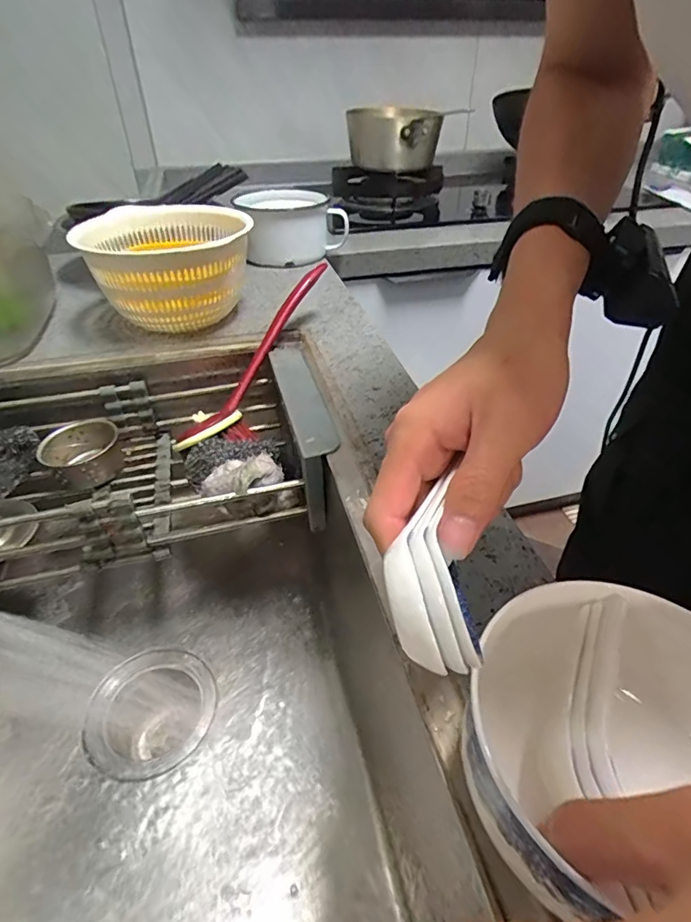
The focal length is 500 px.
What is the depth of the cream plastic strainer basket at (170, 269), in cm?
57.7
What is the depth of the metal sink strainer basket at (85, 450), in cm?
50.0
